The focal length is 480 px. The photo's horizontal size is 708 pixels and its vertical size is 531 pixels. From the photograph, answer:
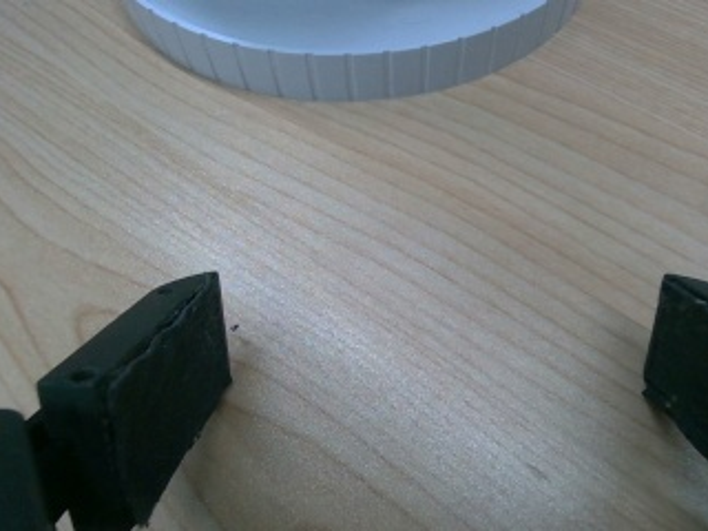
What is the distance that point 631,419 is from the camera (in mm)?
90

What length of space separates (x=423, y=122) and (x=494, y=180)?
0.026m

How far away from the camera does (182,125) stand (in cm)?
13.6

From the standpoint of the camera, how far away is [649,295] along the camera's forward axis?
0.102 metres

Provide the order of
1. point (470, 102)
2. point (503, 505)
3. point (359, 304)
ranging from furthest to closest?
point (470, 102) → point (359, 304) → point (503, 505)

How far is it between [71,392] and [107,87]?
11.7 centimetres

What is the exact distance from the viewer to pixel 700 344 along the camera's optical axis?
0.068m

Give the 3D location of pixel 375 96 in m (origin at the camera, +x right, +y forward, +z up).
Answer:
(0.006, 0.134, 0.047)

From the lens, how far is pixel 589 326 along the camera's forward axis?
0.100 metres

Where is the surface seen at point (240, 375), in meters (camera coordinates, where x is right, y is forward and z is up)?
(-0.023, 0.101, -0.023)

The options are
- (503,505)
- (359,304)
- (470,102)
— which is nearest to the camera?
(503,505)

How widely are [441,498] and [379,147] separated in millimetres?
85

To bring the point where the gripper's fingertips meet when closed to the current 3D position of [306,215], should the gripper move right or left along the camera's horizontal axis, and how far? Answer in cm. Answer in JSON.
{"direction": "left", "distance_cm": 2.9}

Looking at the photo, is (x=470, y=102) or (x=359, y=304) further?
(x=470, y=102)

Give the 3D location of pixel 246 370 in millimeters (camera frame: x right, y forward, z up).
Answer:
(-22, 102, -22)

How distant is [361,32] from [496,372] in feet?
0.308

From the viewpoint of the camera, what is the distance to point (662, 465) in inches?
3.38

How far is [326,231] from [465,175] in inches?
1.50

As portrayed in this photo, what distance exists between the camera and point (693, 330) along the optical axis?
6.9 cm

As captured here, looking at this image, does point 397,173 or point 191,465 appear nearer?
point 191,465

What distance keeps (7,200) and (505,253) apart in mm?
124

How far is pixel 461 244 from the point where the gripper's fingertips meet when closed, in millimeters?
14

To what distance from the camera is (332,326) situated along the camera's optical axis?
0.105m

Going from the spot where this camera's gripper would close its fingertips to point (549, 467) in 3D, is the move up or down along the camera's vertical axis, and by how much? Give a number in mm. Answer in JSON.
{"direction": "down", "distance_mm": 32}

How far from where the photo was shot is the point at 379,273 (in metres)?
0.110

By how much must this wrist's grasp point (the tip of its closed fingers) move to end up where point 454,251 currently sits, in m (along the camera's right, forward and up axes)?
(0.006, 0.000, 0.010)
